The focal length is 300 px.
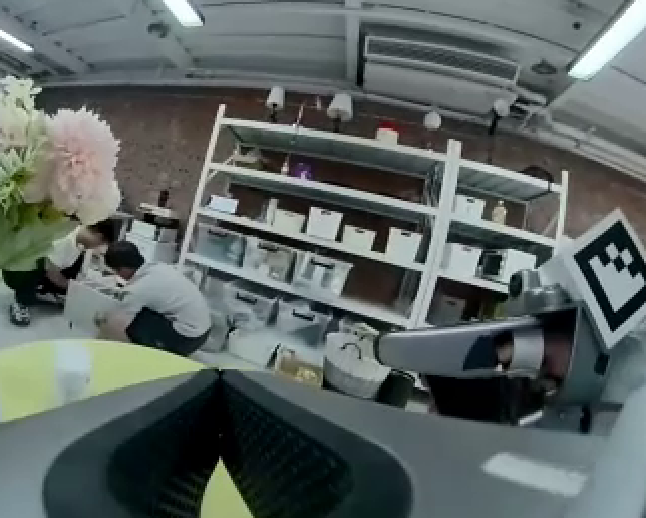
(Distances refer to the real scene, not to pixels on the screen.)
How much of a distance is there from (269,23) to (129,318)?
2824mm

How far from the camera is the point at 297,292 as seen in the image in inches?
95.00

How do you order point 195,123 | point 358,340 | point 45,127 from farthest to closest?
1. point 195,123
2. point 358,340
3. point 45,127

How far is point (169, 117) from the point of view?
10.387ft

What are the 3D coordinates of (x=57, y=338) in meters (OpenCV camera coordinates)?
(-1.548, 0.539, 1.357)

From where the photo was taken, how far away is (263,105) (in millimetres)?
3095

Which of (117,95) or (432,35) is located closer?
(432,35)

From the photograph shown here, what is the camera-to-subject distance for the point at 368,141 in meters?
2.369

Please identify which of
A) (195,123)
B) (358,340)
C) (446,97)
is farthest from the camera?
(195,123)

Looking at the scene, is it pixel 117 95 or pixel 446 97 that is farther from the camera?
pixel 117 95

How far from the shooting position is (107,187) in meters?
0.179

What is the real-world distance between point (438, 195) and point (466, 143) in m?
0.788

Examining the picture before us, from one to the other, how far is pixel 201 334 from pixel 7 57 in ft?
18.395

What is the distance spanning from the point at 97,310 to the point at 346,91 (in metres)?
2.987

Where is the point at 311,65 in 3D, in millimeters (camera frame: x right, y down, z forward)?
(-9, -2101, 3028)

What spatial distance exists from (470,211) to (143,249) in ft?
9.562

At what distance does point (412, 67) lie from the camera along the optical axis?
2.390 meters

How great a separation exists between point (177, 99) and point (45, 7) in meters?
2.029

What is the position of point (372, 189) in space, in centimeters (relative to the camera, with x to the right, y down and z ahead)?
(47.8, -64.5, 294.9)

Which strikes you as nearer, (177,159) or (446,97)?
(446,97)

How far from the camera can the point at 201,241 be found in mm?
2521

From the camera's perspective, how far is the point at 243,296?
2.373m

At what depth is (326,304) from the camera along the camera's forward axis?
2.610 m
